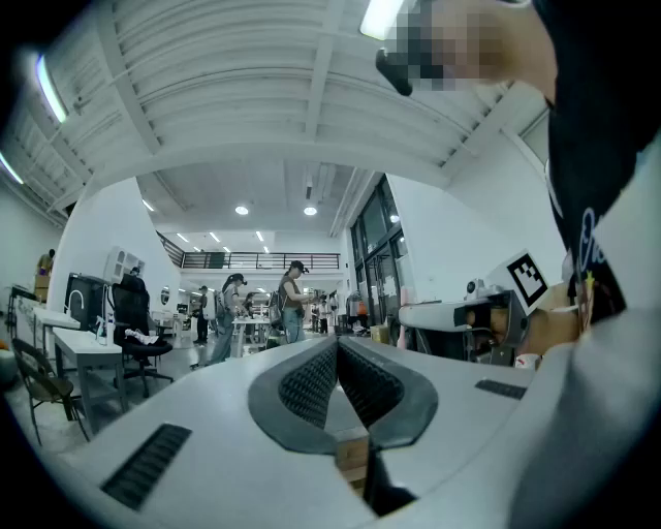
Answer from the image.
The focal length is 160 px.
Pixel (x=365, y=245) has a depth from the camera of 5.59 m.
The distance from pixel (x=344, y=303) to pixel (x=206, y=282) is 6.01 m.
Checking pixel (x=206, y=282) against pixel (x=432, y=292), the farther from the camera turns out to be pixel (x=206, y=282).
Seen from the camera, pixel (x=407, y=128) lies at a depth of 1.32 m.
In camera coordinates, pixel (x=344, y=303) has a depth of 6.30 m.
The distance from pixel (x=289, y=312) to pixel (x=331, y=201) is 5.66 m.
